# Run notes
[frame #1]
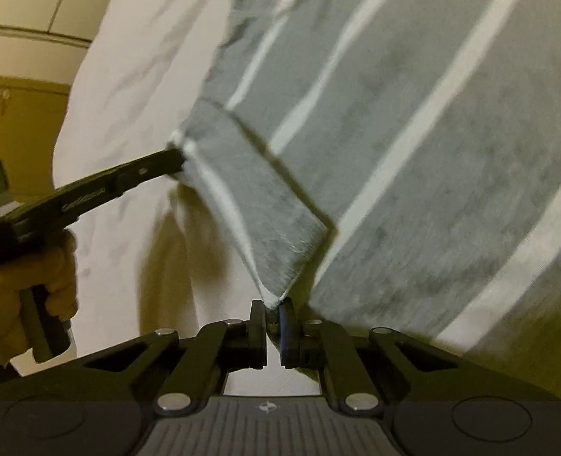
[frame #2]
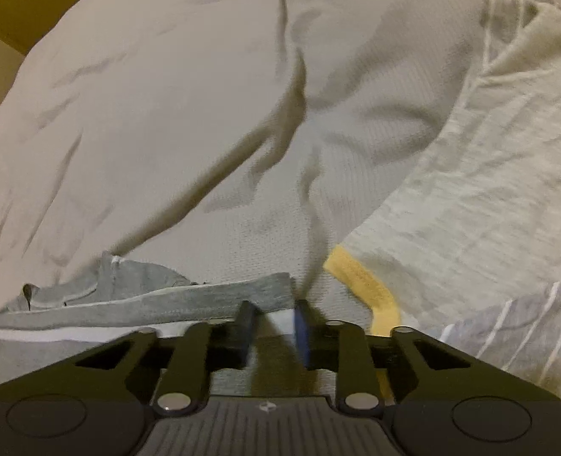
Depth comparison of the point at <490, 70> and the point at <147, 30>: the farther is the point at <147, 30>.
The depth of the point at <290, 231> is 16.7 cm.
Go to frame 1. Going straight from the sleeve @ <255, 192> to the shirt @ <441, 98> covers 11.0 cm.
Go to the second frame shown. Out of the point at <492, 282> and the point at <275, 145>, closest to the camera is the point at <492, 282>.
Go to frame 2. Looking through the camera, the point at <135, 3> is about 41.1 cm away.
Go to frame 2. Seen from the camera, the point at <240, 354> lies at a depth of 8.8 cm.
